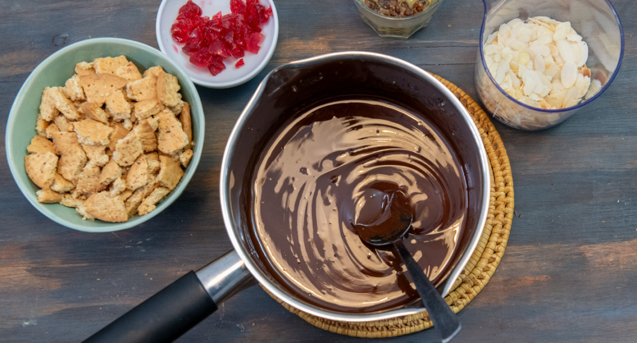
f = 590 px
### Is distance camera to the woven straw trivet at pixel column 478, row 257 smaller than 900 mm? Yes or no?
Yes.

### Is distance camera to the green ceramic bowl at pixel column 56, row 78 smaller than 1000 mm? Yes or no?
Yes.

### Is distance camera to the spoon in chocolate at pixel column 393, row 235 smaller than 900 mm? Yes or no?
Yes.

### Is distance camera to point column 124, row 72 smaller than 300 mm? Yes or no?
No.

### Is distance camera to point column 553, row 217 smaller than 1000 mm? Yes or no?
Yes.

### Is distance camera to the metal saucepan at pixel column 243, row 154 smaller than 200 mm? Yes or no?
No.

